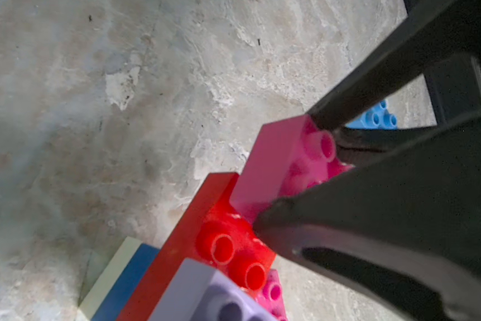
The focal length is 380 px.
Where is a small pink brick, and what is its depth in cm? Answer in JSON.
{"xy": [292, 162], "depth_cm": 11.3}
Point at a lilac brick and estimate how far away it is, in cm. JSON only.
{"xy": [202, 306], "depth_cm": 9.4}
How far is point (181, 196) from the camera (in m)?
0.185
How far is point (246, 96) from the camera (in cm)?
21.9
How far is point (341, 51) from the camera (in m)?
0.282
